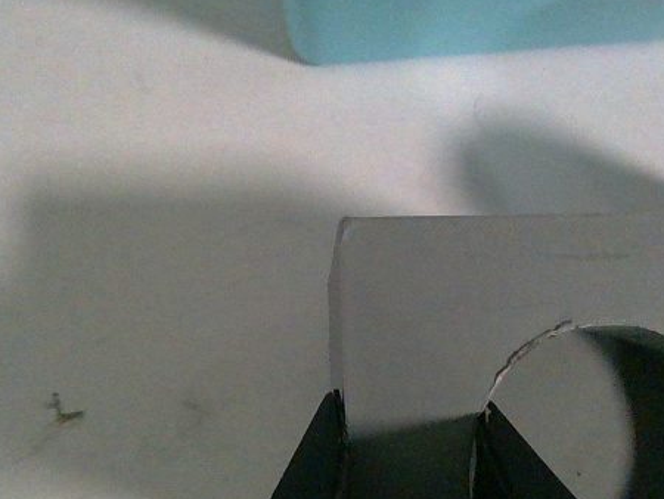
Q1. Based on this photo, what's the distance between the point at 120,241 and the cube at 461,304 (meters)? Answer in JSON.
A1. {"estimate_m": 0.147}

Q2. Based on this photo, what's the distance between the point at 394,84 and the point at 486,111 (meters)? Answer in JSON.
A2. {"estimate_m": 0.036}

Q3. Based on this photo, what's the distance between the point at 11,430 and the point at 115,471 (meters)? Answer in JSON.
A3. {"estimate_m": 0.037}

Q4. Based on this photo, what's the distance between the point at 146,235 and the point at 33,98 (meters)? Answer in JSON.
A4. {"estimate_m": 0.069}

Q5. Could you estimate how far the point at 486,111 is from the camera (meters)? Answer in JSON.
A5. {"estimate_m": 0.226}

